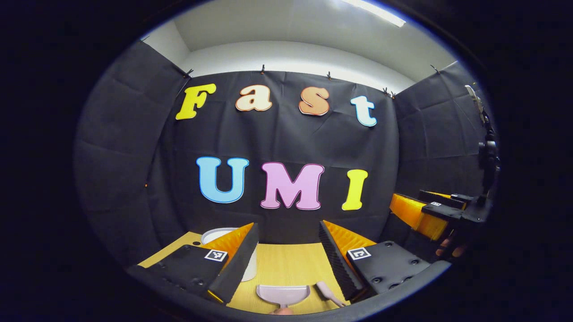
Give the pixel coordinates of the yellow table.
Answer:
(286, 265)

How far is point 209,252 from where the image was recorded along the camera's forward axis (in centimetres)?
6.1

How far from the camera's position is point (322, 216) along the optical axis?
0.599 m

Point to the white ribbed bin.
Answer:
(250,267)

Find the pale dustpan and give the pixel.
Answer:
[282, 294]

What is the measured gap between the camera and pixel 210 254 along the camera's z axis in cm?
6.0

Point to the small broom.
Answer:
[328,293]
